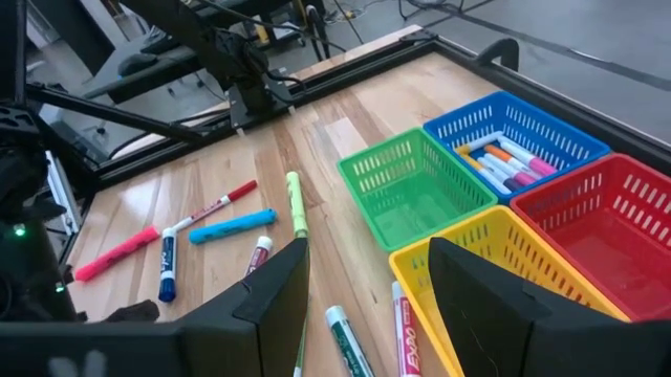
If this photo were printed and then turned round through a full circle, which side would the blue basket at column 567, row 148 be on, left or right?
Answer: Right.
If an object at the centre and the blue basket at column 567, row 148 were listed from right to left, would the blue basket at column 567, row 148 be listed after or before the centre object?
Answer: Before.
